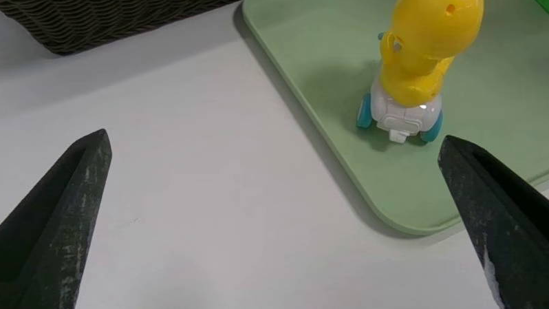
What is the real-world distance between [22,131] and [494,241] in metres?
0.331

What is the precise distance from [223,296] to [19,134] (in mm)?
200

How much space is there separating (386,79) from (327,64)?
73 mm

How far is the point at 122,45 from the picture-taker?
0.379 metres

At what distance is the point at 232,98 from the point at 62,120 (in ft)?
0.438

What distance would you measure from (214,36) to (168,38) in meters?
0.041

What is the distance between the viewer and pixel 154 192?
0.302 meters

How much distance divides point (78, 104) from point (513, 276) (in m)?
0.328

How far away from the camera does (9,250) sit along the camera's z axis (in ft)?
0.243

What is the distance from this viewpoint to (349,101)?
35.2 cm

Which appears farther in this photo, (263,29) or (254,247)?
(263,29)

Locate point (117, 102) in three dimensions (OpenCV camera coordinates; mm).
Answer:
(-125, -41, 344)

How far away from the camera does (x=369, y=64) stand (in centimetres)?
37.5

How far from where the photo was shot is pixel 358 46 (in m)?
0.387

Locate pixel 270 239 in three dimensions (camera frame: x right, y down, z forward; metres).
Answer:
(-0.003, 0.055, 0.288)

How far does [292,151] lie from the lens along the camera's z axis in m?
0.327

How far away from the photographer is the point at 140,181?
30.6 centimetres

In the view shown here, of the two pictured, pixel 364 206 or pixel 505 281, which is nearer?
pixel 505 281

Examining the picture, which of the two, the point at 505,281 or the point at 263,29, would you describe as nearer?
the point at 505,281

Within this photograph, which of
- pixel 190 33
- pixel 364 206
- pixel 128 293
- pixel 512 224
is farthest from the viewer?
pixel 190 33

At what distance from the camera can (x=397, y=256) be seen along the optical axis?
0.286 metres

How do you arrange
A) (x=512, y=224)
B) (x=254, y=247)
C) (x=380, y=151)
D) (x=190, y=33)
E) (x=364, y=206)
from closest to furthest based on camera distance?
(x=512, y=224) < (x=254, y=247) < (x=364, y=206) < (x=380, y=151) < (x=190, y=33)

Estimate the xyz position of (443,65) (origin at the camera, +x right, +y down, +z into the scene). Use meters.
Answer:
(0.112, -0.059, 0.305)
